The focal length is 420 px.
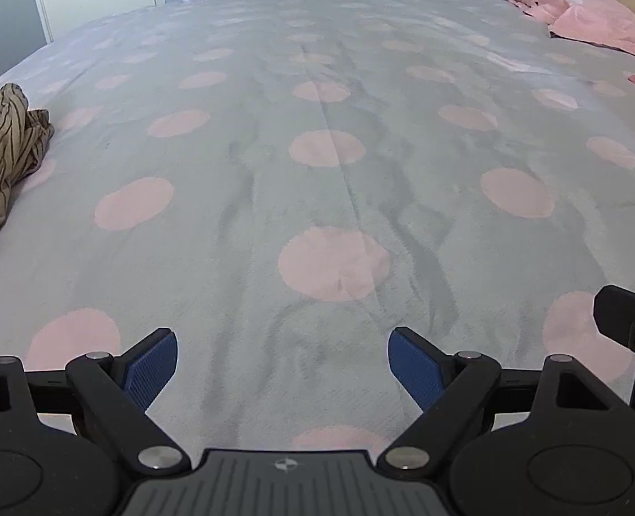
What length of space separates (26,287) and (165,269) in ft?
0.384

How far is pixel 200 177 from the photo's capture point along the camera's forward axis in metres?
0.358

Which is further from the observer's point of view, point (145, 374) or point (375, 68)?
point (375, 68)

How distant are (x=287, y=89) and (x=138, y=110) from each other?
0.197 m

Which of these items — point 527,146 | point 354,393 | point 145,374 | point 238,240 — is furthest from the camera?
point 527,146

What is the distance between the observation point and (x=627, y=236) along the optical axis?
286mm

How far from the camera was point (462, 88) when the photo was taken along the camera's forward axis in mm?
497

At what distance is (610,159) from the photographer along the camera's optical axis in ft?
1.218

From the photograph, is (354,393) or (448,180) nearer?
(354,393)

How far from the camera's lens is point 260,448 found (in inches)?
7.45

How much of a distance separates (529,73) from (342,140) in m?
0.388

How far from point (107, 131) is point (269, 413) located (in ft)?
1.342

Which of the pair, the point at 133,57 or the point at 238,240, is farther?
the point at 133,57

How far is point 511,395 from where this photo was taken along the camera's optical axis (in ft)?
0.298

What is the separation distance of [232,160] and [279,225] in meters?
0.109

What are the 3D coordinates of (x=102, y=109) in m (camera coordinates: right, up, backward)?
(-0.298, 0.206, -0.503)

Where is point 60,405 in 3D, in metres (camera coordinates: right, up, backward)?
(-0.060, -0.037, -0.082)

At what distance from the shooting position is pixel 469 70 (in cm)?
55.4

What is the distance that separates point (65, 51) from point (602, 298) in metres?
1.213

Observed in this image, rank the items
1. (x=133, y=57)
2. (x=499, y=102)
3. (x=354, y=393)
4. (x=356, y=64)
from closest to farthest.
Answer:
(x=354, y=393)
(x=499, y=102)
(x=356, y=64)
(x=133, y=57)

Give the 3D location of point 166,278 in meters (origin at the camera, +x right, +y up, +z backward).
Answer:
(-0.102, -0.015, -0.272)

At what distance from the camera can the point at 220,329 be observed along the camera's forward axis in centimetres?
24.1

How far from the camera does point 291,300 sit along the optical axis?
257mm
